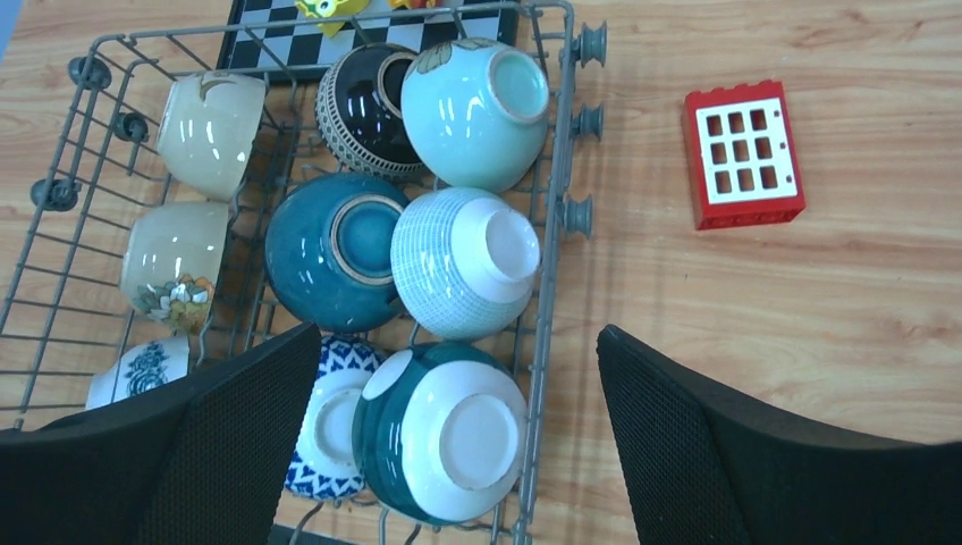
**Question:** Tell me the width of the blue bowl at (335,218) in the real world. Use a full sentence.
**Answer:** The blue bowl at (335,218) is roughly 88mm across.

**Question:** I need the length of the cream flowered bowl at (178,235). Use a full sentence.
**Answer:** In the real world, the longest dimension of the cream flowered bowl at (178,235) is about 95mm.

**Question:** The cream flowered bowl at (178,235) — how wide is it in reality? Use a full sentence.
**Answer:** The cream flowered bowl at (178,235) is roughly 67mm across.

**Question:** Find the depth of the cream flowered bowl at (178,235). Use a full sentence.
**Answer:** In this image, the depth of the cream flowered bowl at (178,235) is roughly 366mm.

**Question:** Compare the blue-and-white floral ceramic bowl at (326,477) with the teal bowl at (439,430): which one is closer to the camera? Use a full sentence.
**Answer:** Between the blue-and-white floral ceramic bowl at (326,477) and the teal bowl at (439,430), the one that comes first in depth is the teal bowl.

